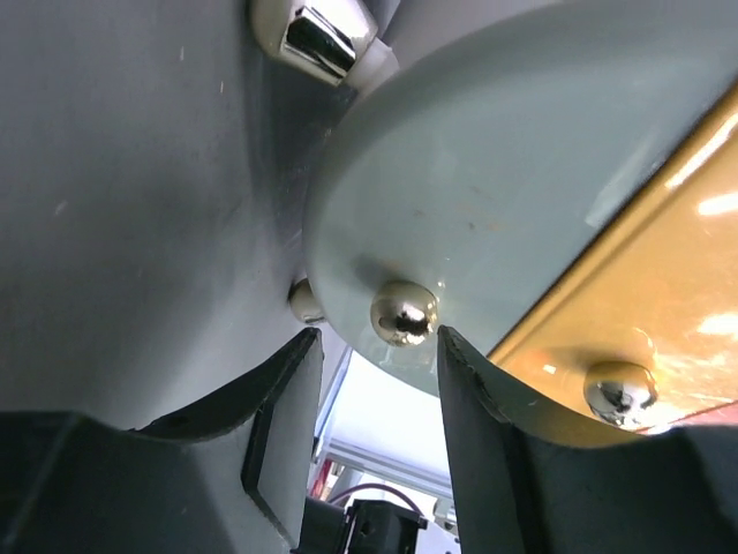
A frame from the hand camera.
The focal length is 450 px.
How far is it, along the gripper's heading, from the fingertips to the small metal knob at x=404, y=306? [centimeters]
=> 0.7 centimeters.
